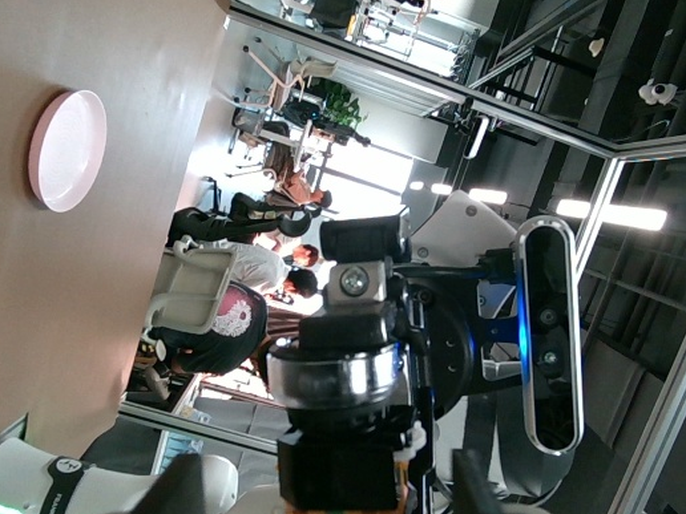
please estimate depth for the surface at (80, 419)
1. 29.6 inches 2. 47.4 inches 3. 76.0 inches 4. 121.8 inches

2. 47.4 inches

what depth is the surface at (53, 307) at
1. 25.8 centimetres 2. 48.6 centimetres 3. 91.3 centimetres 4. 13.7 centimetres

3. 91.3 centimetres

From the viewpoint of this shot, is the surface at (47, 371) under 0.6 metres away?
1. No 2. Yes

1. No

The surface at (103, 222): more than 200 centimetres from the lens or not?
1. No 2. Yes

1. No

